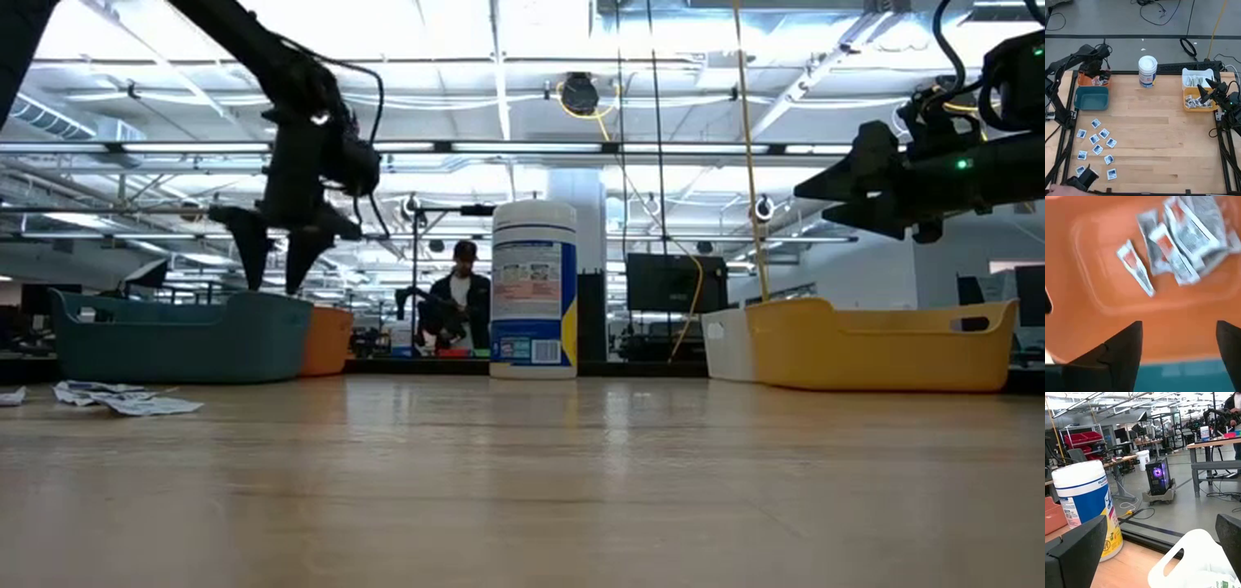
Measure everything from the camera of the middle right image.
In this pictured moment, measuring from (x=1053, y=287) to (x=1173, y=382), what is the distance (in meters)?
0.194

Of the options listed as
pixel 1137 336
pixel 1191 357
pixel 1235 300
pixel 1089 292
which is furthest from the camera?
pixel 1089 292

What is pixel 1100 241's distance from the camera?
19.4 centimetres

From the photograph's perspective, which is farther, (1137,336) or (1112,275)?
(1112,275)

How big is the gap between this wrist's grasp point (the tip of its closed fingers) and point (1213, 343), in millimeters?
55

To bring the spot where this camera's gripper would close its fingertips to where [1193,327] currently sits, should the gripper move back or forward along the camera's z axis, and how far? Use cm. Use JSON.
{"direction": "forward", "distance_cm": 6.3}

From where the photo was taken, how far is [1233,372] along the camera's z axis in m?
0.080

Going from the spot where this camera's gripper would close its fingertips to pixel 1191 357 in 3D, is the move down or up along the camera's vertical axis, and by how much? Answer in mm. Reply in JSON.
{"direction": "down", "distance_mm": 31}

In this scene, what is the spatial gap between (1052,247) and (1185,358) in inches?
6.34

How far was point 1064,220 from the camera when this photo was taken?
0.604 feet

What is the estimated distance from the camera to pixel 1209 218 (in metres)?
0.152

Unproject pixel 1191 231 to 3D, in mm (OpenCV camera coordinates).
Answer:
(44, -56, 156)

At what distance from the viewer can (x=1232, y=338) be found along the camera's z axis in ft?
0.263

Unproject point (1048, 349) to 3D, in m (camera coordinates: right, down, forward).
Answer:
(-0.085, 0.050, 0.169)

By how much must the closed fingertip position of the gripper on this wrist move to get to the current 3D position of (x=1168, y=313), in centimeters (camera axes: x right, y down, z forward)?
(0.7, 0.2, 9.1)

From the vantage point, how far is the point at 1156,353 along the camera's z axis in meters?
0.154

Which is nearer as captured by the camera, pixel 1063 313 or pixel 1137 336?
pixel 1137 336

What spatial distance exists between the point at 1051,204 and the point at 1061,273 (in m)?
0.065

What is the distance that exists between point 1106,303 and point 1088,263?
5.1 centimetres

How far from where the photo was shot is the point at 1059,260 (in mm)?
189

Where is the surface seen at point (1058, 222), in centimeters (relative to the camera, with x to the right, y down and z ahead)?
(-8.1, -6.9, 18.0)

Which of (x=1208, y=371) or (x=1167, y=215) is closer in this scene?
(x=1167, y=215)

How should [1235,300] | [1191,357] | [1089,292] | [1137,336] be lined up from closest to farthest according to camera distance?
[1137,336] < [1191,357] < [1235,300] < [1089,292]

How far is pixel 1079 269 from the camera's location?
20.8 centimetres

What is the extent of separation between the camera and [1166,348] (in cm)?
15.6

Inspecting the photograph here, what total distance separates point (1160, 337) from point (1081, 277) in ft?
0.370

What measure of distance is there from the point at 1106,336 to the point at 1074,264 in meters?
0.087
